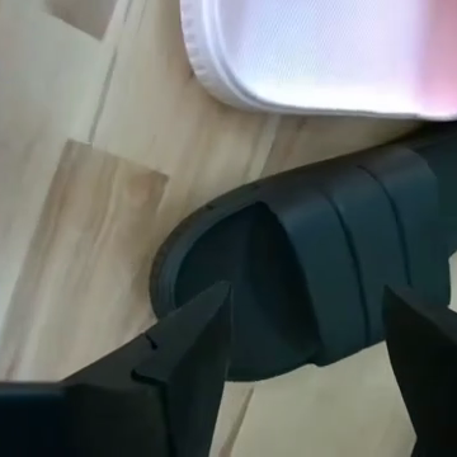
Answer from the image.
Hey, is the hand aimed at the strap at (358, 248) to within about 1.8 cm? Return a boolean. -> False
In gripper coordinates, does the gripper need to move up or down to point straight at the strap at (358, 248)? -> Down.
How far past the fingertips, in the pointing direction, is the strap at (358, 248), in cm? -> About 9.4 cm.
